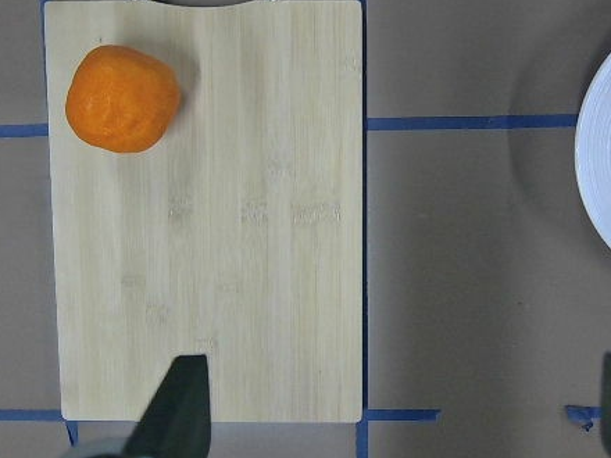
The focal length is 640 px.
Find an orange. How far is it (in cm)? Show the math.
Pixel: (124, 99)
Endpoints: (72, 81), (173, 121)
Apparent size = √((173 - 72)² + (121 - 81)²) = 109 px
Actual size ≈ 7.1 cm
Distance = focal length · actual size / apparent size = 640 · 7.1 / 109 = 41.7 cm
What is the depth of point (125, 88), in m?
0.424
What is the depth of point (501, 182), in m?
0.509
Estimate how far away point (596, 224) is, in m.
0.479
